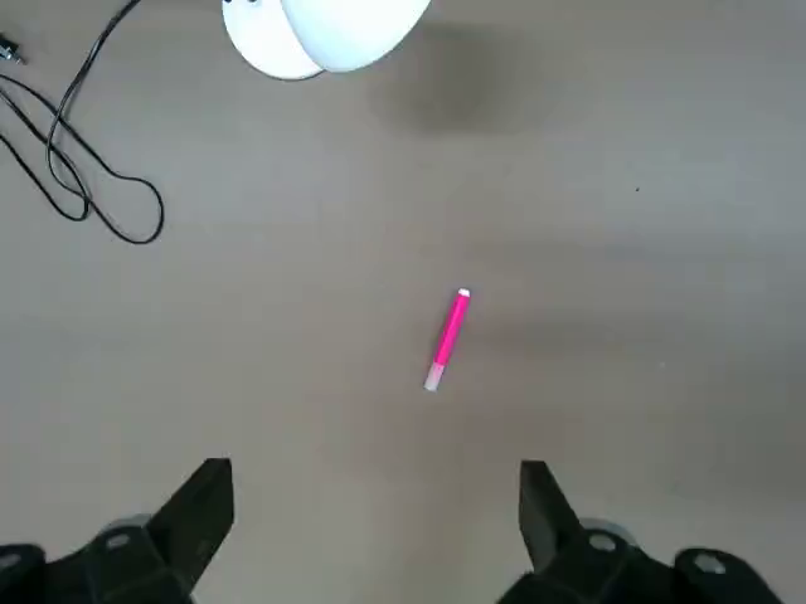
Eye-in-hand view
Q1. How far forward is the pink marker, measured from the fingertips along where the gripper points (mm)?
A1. 439 mm

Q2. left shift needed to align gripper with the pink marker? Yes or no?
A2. no

